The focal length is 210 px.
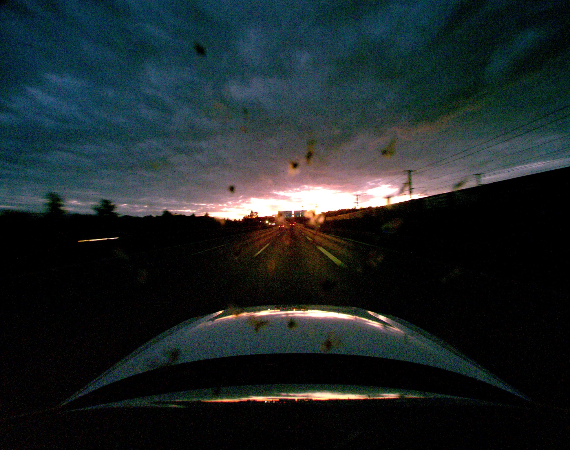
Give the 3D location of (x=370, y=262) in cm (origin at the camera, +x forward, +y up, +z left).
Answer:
(812, -146, -312)

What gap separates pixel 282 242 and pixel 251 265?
1007 centimetres

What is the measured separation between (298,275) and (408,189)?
57449mm

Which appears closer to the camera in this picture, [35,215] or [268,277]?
[268,277]

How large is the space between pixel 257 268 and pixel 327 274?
2.40 meters

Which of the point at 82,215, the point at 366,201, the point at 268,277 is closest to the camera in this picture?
the point at 268,277

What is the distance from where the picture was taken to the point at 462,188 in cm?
2624

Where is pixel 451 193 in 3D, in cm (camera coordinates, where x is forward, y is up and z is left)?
(2833, 393, -2152)

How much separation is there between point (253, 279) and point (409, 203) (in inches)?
1568

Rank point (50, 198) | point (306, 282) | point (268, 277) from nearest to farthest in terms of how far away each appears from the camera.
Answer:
point (306, 282) → point (268, 277) → point (50, 198)

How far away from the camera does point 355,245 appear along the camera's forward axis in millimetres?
14318

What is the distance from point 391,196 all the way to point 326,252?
275 inches

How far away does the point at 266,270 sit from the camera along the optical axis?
7.02m

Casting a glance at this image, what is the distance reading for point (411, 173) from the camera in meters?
53.6

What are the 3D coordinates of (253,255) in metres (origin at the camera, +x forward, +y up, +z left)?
(10.72, -1.56, 1.80)

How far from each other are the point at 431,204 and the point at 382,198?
21.6 m

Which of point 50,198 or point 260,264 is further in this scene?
point 50,198

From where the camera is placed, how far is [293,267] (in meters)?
7.44

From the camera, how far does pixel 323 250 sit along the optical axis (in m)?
12.0

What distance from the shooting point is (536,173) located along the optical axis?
60.4 feet

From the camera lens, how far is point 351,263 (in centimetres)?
799

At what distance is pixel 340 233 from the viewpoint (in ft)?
90.8

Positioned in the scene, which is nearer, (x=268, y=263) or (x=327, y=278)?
(x=327, y=278)
